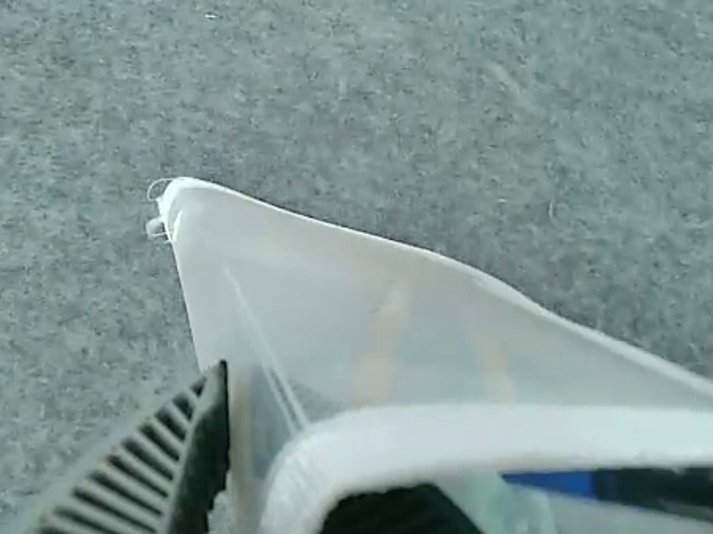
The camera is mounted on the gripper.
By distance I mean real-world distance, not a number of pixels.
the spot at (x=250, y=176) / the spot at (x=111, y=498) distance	217 millimetres
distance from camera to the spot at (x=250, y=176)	299 millimetres
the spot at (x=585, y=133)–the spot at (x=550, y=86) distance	28 millimetres
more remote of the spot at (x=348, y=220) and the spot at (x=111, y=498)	The spot at (x=348, y=220)
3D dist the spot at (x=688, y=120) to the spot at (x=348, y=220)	175 millimetres
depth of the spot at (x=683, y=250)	326 millimetres
